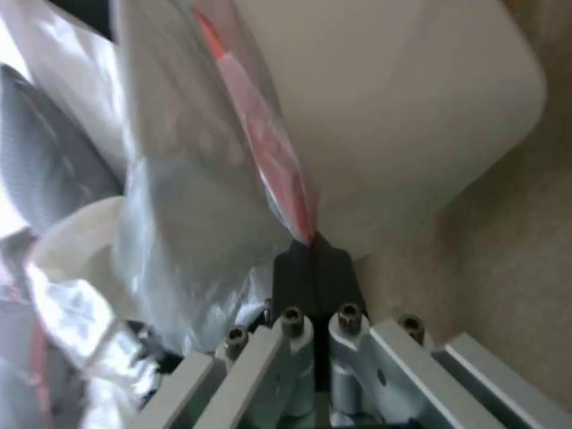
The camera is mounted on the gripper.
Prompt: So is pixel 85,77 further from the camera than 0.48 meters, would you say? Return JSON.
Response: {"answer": true}

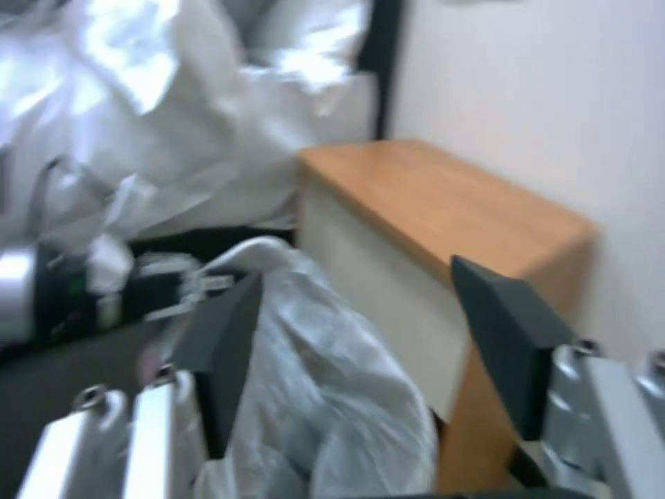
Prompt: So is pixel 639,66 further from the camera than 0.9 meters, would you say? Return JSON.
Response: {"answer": false}

